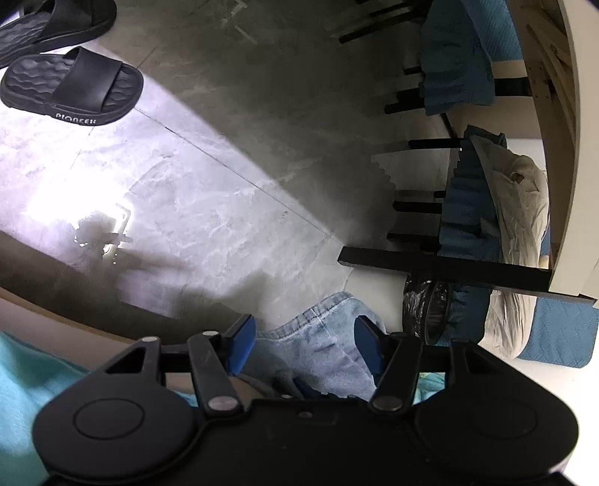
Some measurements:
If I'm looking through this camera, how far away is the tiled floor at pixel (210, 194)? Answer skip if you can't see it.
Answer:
Estimated at 19.5 in.
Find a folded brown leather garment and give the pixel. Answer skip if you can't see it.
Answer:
skip
